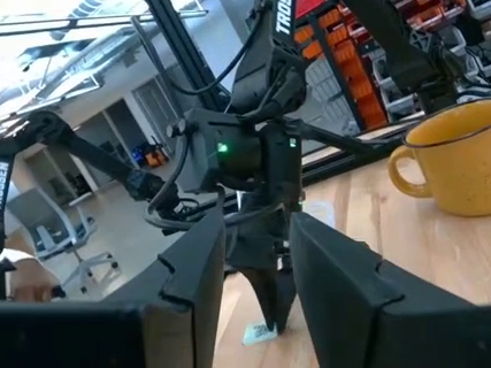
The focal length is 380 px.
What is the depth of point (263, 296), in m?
0.393
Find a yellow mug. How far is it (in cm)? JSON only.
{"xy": [466, 147], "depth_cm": 36.4}
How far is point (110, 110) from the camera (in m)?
5.116
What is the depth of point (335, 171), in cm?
69.7
